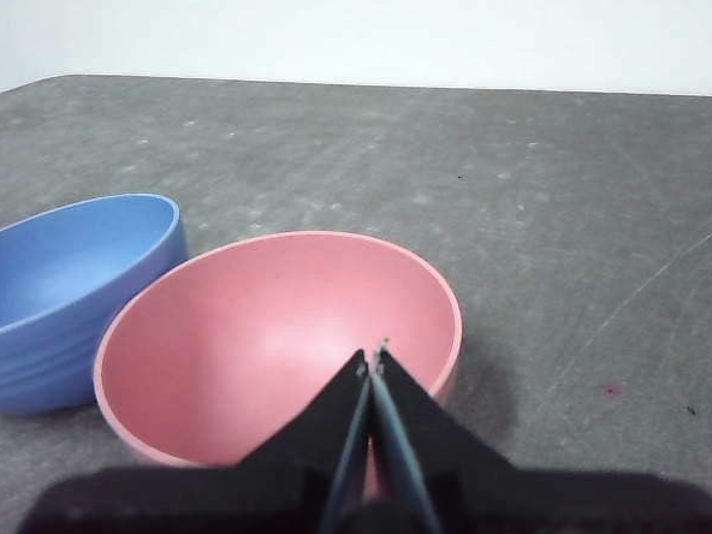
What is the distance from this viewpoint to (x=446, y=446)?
8.6 centimetres

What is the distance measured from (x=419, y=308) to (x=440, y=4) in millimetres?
572

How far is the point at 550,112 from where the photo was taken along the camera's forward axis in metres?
0.630

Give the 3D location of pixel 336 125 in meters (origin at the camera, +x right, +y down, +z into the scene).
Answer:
(-0.024, -0.169, 0.646)

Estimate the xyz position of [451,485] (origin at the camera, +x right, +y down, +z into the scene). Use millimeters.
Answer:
(11, 25, 63)

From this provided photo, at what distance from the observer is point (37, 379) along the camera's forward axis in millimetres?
242

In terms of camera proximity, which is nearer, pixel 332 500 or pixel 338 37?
pixel 332 500

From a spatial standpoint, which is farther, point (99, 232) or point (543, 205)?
point (543, 205)

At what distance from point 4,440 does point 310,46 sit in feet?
2.166

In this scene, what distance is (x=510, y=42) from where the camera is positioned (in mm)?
693

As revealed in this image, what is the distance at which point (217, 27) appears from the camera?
2.686 feet

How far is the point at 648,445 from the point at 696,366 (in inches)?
2.64

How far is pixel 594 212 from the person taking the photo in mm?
429

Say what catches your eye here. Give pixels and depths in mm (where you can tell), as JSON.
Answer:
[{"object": "blue bowl", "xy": [69, 295]}, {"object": "red bowl", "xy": [278, 344], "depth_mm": 296}]

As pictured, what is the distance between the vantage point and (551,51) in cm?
68.2

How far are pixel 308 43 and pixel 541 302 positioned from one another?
593 mm

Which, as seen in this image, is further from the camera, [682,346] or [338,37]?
[338,37]

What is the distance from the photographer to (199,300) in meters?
0.278
